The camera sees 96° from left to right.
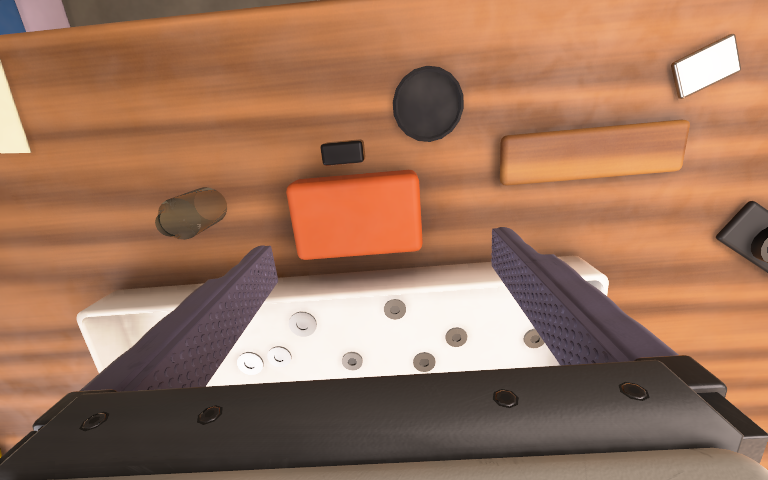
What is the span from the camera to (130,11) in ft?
3.26

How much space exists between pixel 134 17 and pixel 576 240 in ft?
4.20

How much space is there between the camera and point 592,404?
64 mm

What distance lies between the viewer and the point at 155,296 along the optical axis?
0.38m

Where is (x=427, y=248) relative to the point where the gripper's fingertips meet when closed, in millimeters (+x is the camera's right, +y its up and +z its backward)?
(50, 0, -185)

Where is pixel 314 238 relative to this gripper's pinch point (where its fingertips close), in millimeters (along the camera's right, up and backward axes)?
(-68, 11, -141)

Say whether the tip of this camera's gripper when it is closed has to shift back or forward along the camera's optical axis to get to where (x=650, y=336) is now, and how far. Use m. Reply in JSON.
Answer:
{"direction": "back", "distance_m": 0.111}

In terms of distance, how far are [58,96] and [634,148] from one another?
571mm

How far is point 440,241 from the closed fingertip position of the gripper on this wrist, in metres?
0.19

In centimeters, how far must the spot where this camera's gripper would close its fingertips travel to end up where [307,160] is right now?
19.7

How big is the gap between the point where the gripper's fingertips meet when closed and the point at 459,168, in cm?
19.4

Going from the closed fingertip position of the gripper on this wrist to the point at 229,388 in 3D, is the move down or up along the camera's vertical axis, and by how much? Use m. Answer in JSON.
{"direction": "down", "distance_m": 0.023}

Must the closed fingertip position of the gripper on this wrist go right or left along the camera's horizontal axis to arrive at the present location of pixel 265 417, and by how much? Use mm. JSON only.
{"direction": "left", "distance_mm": 22}

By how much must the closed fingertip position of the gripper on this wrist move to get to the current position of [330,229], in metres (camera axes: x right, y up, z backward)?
(-0.052, 0.020, -0.138)

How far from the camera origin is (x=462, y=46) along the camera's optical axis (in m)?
0.33

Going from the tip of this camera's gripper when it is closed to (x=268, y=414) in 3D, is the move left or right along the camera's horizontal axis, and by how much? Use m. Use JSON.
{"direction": "left", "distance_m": 0.021}

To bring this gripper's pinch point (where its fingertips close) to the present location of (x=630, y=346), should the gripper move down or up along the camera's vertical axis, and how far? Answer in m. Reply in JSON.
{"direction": "down", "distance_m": 0.019}

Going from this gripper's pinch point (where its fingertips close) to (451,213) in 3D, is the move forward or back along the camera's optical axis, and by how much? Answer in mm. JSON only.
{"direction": "forward", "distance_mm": 172}

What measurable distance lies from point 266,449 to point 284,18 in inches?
14.27

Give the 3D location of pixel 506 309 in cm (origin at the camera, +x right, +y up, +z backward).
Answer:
(14.4, -8.2, -41.0)
